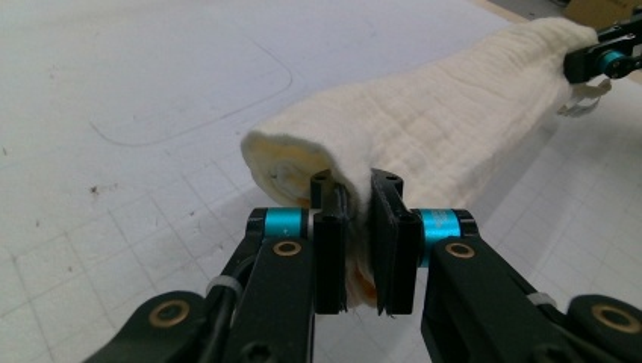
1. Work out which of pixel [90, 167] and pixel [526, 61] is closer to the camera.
pixel [90, 167]
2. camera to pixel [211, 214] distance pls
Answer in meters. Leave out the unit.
0.173
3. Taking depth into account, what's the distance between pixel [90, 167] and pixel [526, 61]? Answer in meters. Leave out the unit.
0.286
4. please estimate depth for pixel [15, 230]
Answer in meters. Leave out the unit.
0.151
